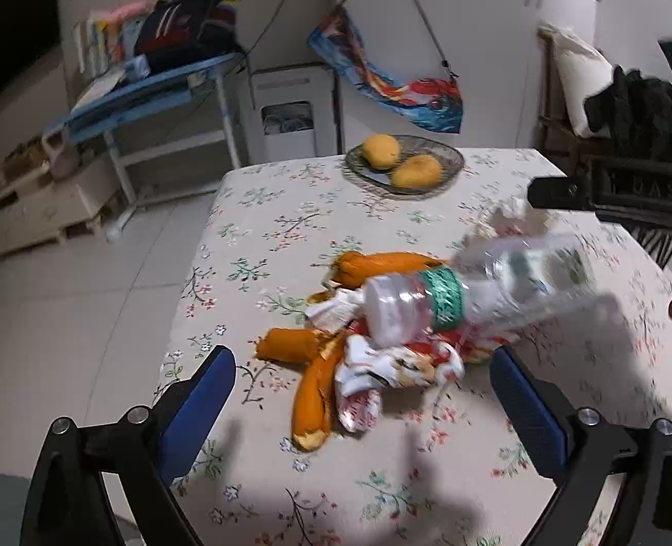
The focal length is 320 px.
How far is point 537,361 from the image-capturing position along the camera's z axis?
0.601 ft

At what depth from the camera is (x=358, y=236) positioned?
11.74 inches

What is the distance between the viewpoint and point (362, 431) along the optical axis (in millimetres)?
168

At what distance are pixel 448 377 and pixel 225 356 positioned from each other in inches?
3.89

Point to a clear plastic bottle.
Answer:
(471, 293)

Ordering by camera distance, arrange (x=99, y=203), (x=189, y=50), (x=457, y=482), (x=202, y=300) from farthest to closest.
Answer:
(x=99, y=203), (x=189, y=50), (x=202, y=300), (x=457, y=482)

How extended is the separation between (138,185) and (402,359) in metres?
1.69

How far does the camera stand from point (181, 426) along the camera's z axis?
0.238 feet

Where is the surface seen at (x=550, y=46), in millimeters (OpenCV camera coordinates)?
(867, -934, 835)

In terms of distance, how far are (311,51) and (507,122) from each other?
0.89 meters

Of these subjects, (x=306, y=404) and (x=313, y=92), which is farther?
(x=313, y=92)

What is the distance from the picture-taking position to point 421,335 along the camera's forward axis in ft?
0.52

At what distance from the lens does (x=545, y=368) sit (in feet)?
0.58

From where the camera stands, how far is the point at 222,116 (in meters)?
1.06

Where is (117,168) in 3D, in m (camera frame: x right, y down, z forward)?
(-1.004, -0.455, 1.141)

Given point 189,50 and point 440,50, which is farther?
point 440,50

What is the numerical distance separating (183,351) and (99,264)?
116.8 centimetres

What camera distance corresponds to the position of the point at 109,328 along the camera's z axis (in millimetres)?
785
